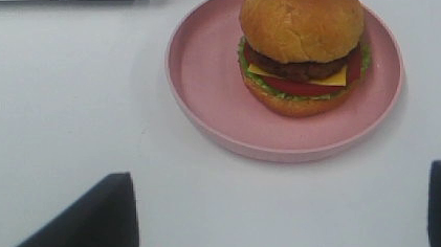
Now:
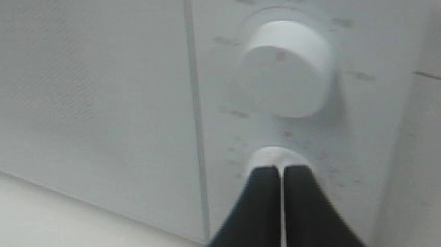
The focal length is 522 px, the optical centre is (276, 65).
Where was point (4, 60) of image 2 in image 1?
out of view
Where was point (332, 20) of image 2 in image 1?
out of view
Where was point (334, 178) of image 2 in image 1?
out of view
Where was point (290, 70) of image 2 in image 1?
out of view
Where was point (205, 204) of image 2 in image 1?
out of view
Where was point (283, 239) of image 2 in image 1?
on the gripper
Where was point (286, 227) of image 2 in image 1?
on the gripper
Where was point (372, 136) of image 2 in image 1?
out of view
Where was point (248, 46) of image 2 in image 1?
out of view
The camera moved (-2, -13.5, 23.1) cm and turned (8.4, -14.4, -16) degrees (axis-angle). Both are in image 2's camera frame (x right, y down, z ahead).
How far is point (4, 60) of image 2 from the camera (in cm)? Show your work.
In image 1: out of view, so can't triangulate
Depth by eye ≈ 28.3 cm
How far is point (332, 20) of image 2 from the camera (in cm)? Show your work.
In image 1: out of view, so can't triangulate
Depth by eye ≈ 19.8 cm
